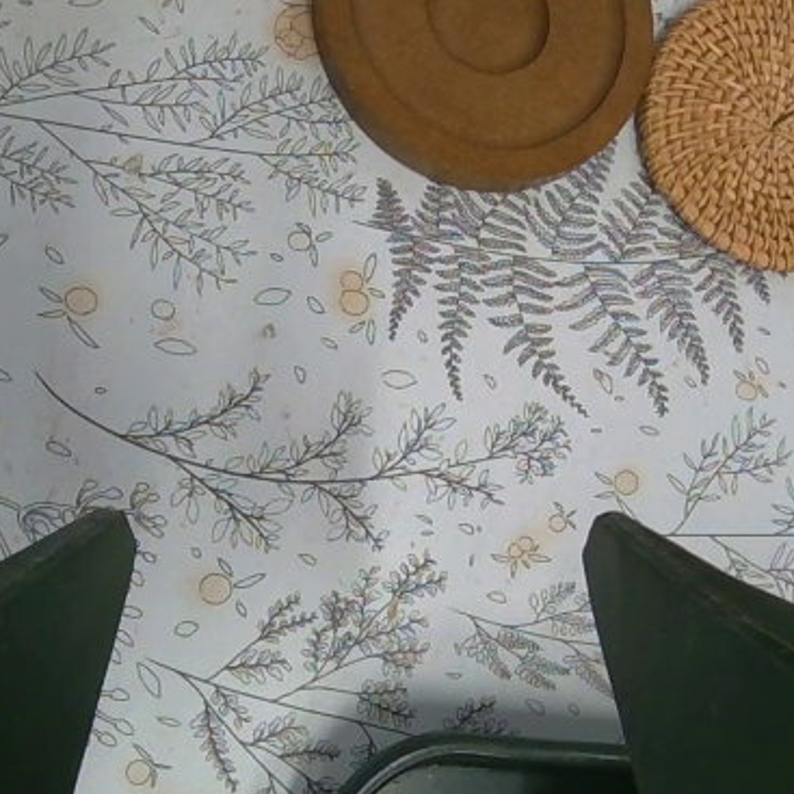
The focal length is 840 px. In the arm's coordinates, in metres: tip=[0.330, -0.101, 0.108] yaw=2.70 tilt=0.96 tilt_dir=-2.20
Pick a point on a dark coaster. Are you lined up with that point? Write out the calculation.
Dark coaster: pixel (483, 31)
Going straight down, the gripper lands at: (274, 509)
Error right in the image ≈ 0.061 m
Error up in the image ≈ 0.148 m
Image right, in the arm's axes = (cos(yaw), sin(yaw)) = (cos(2.70), sin(2.70)) = (-0.904, 0.427)
Image up, in the arm's axes = (-sin(yaw), cos(yaw)) = (-0.427, -0.904)
Move = error right * image right + error up * image up = 0.061 * (-0.904, 0.427) + 0.148 * (-0.427, -0.904) = (-0.118, -0.108) m
Target = tip + move = (0.330, -0.101) + (-0.118, -0.108) = (0.212, -0.209) m
Length of the move = sqrt((-0.118)^2 + (-0.108)^2) = 0.160 m
Lined up (within 0.02 m)? 0.160 >= 0.02, so no
